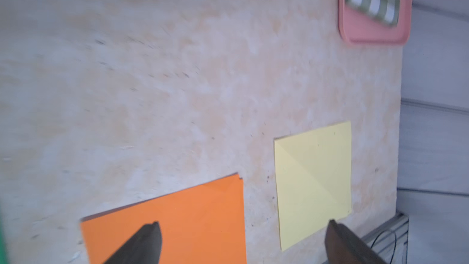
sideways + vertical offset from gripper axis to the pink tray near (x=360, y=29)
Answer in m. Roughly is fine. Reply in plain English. In the gripper's own frame, pointing the fingers straight at the pink tray near (x=360, y=29) calls for a shift of 0.23 meters to the right and 0.05 meters up.
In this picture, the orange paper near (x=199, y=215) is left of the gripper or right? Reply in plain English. Hmm, left.
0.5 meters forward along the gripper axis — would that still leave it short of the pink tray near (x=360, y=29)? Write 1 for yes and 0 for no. 0
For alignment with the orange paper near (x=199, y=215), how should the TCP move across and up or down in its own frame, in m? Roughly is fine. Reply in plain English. Aligning the claw with the orange paper near (x=199, y=215) in the gripper's frame takes 0.05 meters to the left and 0.15 meters down.
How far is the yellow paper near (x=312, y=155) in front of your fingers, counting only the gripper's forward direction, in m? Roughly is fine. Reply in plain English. 0.23 meters more.
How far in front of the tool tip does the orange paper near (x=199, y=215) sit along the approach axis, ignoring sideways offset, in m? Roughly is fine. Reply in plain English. 0.13 meters in the pointing direction.
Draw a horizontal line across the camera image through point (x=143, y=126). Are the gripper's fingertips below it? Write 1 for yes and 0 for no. 1.
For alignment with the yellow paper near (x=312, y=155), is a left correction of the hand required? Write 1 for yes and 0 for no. 0
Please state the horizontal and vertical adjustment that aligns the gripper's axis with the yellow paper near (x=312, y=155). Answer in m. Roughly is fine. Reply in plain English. Move 0.13 meters to the right and 0.14 meters down.
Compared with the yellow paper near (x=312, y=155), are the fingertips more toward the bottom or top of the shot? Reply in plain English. The fingertips are closer to the bottom edge than the yellow paper near (x=312, y=155).
